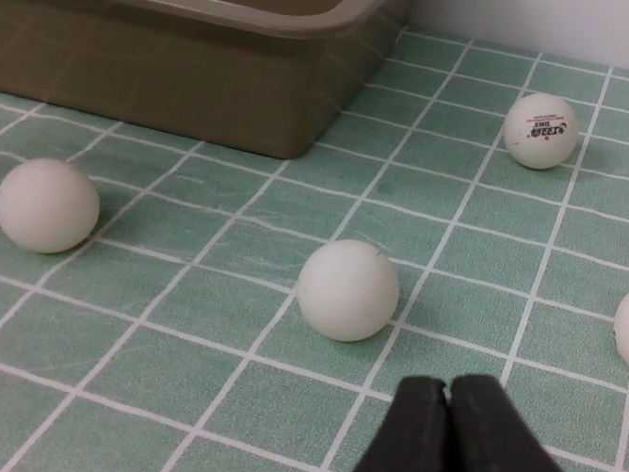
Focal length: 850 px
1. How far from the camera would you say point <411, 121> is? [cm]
The picture puts point <411, 121> at a depth of 49.6 centimeters.
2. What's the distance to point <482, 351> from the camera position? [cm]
In this image, the depth of point <482, 351> is roughly 34.3 centimeters.
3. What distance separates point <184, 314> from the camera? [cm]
From the lens, point <184, 314> is about 36.0 centimeters away.
